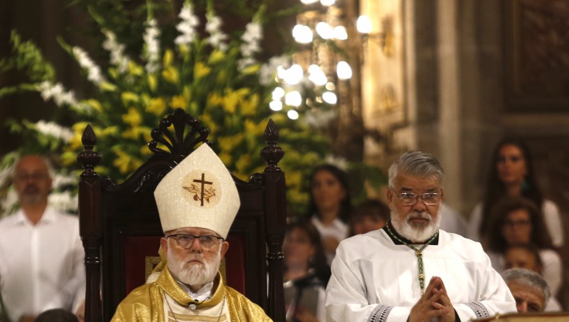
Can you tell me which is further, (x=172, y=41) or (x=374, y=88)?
(x=374, y=88)

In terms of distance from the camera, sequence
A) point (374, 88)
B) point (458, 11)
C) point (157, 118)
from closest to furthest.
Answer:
point (157, 118)
point (458, 11)
point (374, 88)

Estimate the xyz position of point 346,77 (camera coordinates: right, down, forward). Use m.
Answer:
(0.54, -0.72, 18.94)

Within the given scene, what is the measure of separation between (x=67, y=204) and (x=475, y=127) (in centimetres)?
713

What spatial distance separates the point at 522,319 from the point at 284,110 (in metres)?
5.94

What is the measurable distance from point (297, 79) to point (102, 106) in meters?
2.58

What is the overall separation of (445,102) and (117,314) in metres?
11.6

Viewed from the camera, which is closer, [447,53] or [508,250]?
[508,250]

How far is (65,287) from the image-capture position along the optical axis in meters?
11.8

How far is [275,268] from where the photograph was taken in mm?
9070

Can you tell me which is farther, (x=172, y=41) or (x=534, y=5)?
(x=534, y=5)

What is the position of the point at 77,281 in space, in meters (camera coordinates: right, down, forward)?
(-1.11, 0.65, 11.75)

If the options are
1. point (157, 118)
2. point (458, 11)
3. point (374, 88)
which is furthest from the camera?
point (374, 88)

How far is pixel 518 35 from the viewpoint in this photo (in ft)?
63.5

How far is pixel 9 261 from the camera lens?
12.4 meters

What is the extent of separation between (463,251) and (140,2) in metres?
5.35

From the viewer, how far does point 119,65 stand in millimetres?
12516

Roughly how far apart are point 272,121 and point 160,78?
3.46 m

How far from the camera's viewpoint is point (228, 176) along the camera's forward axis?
28.3 ft

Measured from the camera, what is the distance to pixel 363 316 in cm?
846

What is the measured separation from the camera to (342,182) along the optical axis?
13.9 m

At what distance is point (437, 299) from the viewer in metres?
8.09

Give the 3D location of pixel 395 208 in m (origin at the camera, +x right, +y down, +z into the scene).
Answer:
(0.45, 0.19, 8.84)
